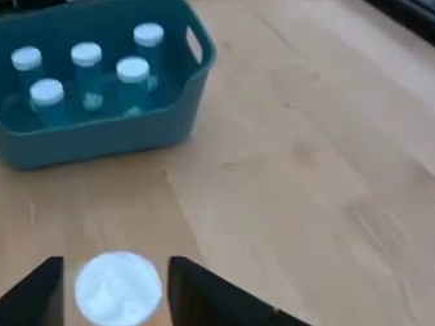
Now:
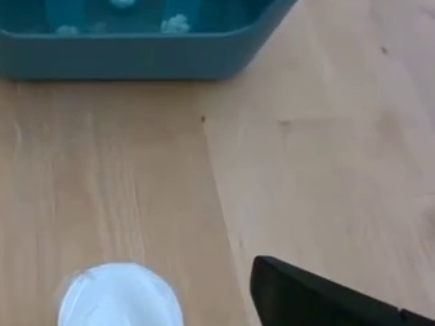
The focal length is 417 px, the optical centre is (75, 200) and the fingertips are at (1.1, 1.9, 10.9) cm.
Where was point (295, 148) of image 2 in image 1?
[238, 180]
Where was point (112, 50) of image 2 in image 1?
[89, 134]
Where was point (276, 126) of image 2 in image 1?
[221, 168]
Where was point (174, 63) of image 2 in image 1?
[135, 136]
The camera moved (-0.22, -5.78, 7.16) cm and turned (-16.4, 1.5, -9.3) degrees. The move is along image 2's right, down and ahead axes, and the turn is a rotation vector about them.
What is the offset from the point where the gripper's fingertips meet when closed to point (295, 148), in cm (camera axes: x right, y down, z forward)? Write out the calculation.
In image 1: (238, 180)
Lens distortion: small
Without the rotation = (238, 180) rotated by (16.4, -1.5, 9.3) degrees = (244, 84)
Disparity in y = 84 - 148 = -64 px
Pixels from centre = 84 - 200 = -116 px
Depth = (focal length * move down - pixels from centre * move ahead) / disparity = (417 * (-5.78) - (-116) * 7.16) / (-64) = (-2410.26 - (-830.56)) / (-64) = -1579.7 / (-64) = 24.7 cm
Right of the camera ≈ 13.2 cm
Down from the camera ≈ -3.1 cm
Offset = (right, down, depth) - fingertips = (13.2, -3.1, 24.7) - (1.1, 1.9, 10.9) = (12.1, -5.0, 13.8) cm
Between the fingers? no
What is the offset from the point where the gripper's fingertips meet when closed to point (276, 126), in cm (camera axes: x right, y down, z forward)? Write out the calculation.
In image 1: (221, 168)
Lens distortion: small
Without the rotation = (221, 168) rotated by (16.4, -1.5, 9.3) degrees = (230, 68)
Disparity in y = 68 - 126 = -58 px
Pixels from centre = 68 - 200 = -132 px
Depth = (focal length * move down - pixels from centre * move ahead) / disparity = (417 * (-5.78) - (-132) * 7.16) / (-58) = (-2410.26 - (-945.12)) / (-58) = -1465.14 / (-58) = 25.3 cm
Right of the camera = (x - centre x) * depth / focal length = (276 - 75) * 25.3 / 417 = 12.2 cm
Down from the camera = (y - centre y) * depth / focal length = (126 - 200) * 25.3 / 417 = -4.5 cm
Offset = (right, down, depth) - fingertips = (12.2, -4.5, 25.3) - (1.1, 1.9, 10.9) = (11.1, -6.4, 14.4) cm
Between the fingers? no
